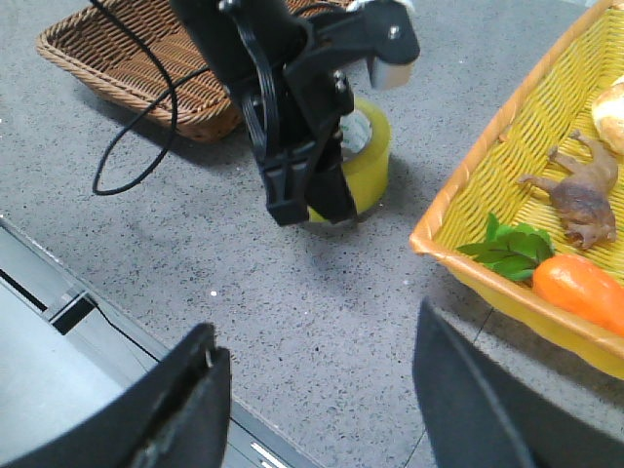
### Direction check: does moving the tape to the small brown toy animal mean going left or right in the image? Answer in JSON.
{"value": "right"}

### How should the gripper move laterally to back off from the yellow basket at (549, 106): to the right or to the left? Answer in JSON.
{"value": "left"}

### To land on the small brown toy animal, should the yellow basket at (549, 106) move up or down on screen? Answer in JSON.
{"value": "down"}

